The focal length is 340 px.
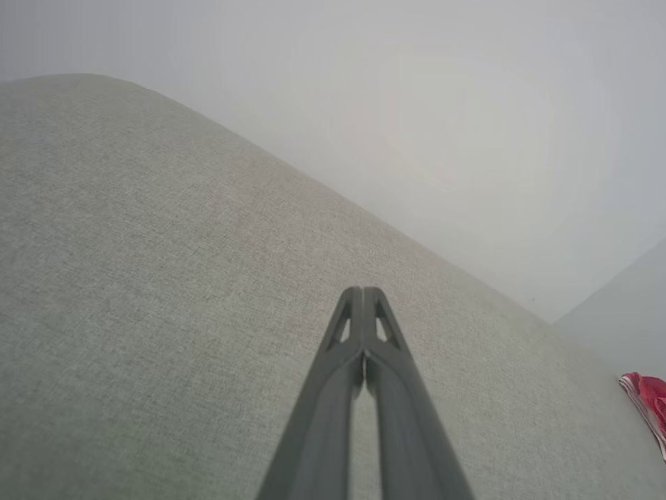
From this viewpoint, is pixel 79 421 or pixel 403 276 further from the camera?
pixel 403 276

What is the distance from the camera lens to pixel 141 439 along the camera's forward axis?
0.536ft

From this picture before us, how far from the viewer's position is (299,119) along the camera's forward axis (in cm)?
63.0

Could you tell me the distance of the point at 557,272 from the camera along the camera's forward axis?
71.8 centimetres

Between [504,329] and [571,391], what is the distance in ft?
0.346

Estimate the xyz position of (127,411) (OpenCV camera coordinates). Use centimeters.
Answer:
(-9.9, 7.8, 16.9)

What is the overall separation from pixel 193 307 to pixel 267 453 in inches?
3.88

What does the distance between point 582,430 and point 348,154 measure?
0.547 m

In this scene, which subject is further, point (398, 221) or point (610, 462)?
point (398, 221)

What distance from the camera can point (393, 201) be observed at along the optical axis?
684mm

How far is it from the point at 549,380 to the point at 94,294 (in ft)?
1.417

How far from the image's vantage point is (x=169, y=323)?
20.8cm

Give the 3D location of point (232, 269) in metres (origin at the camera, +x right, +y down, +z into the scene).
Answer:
(-0.073, 0.015, 0.259)

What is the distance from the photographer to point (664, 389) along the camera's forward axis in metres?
0.441

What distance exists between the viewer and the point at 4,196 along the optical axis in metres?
0.224

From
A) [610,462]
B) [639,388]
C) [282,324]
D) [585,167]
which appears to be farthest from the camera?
[585,167]

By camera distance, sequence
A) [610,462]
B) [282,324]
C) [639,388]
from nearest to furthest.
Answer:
[282,324] → [610,462] → [639,388]

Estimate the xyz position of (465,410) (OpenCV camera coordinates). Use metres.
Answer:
(0.109, 0.131, 0.262)

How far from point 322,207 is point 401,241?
0.119 metres

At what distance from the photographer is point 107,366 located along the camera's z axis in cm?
17.9

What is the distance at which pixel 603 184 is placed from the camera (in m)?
0.605

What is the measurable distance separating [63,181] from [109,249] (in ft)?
0.238

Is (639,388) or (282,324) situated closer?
(282,324)
